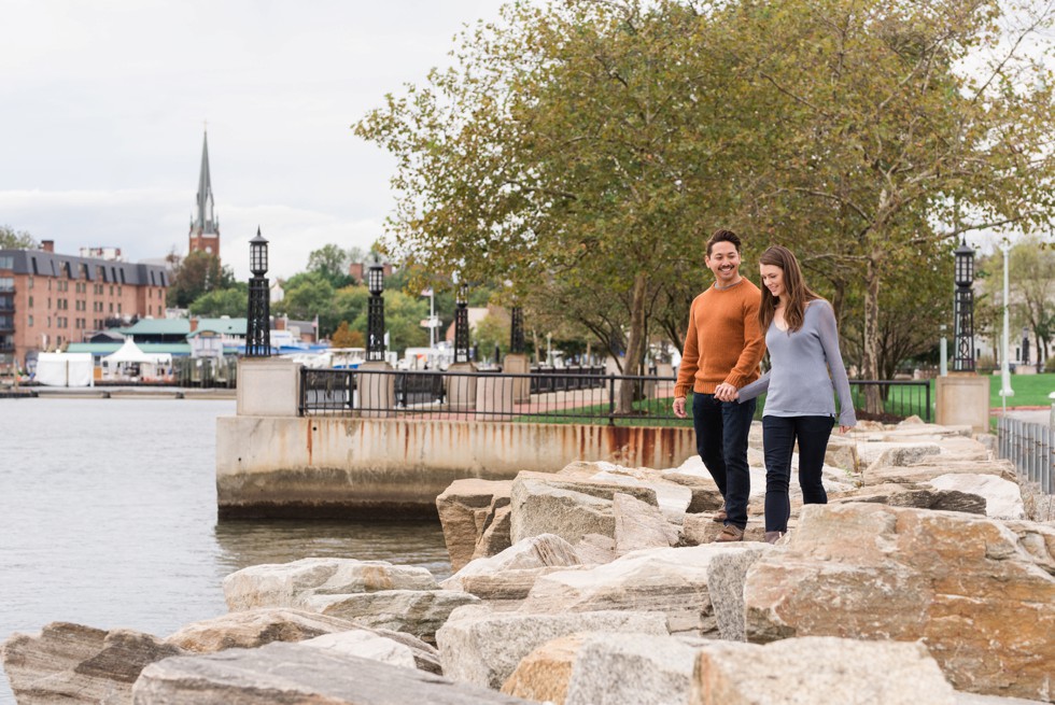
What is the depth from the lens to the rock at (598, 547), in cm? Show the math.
Edges: (574, 549), (615, 549)
Real size parallel to the image plane ≈ 30.7 cm
Size in pixels = 615 - 574 = 41 px
Focal length ≈ 1350 px
Distance from the camera = focal length * real size / size in pixels = 1350 * 30.7 / 41 = 1010.9 cm
